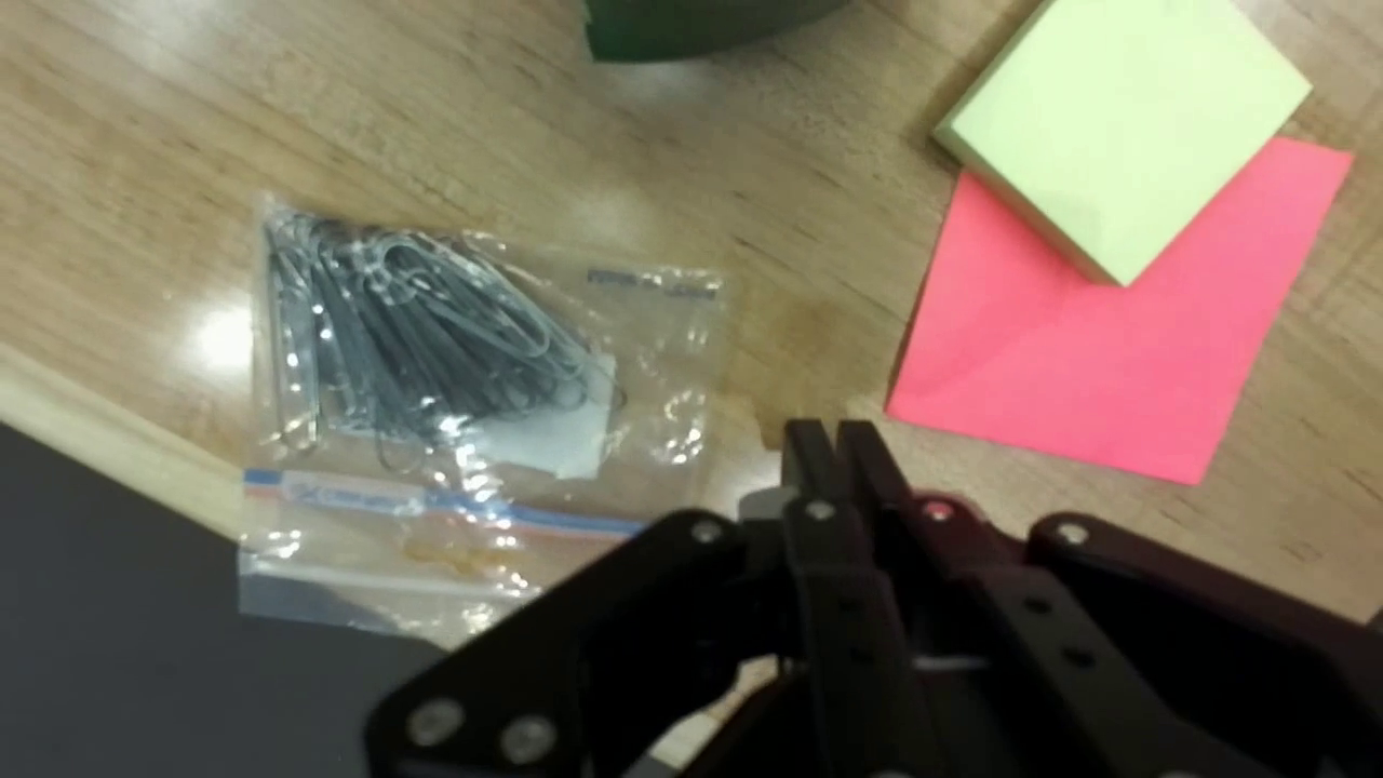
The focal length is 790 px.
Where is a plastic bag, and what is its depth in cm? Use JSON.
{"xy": [487, 371], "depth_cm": 18.2}
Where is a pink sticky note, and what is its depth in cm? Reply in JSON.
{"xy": [1063, 365], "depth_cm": 18.0}
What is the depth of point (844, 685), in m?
0.08
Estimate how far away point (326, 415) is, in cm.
18.9
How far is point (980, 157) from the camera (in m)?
0.16
